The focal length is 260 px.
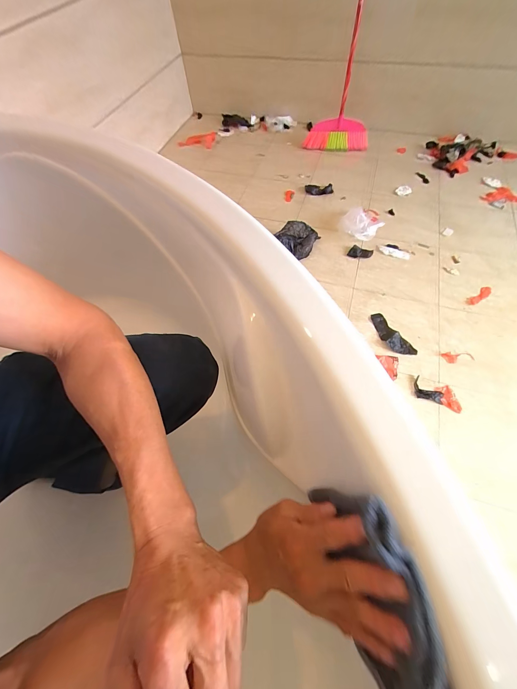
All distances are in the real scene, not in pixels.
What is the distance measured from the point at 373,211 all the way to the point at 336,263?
0.346m

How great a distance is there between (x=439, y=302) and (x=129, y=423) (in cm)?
102.5

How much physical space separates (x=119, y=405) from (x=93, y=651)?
0.226 meters

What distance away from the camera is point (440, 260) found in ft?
3.291

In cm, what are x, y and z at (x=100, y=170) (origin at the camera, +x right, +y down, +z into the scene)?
(-28.7, -31.6, 48.2)

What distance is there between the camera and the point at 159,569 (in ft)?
0.676

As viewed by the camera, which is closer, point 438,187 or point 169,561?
point 169,561

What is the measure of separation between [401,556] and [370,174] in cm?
165.3

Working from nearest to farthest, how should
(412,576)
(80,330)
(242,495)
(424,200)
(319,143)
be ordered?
1. (412,576)
2. (80,330)
3. (242,495)
4. (424,200)
5. (319,143)

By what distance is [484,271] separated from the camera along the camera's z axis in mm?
978

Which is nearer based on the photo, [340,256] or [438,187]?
[340,256]

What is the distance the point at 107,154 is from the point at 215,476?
663 millimetres

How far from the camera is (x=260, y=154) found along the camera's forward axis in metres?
1.438

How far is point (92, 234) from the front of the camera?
0.622 meters

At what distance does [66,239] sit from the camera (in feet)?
2.127

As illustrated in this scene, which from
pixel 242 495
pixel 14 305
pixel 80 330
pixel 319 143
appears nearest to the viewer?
pixel 14 305

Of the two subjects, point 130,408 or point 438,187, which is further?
point 438,187

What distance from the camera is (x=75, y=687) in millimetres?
232

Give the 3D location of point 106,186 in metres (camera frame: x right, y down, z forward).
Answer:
(-0.285, -0.296, 0.496)

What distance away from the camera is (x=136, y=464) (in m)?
0.251

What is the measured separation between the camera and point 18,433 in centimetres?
33.9

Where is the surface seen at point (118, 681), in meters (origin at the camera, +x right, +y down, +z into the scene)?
(-0.088, 0.213, 0.167)

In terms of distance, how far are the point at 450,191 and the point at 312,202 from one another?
62.0 cm
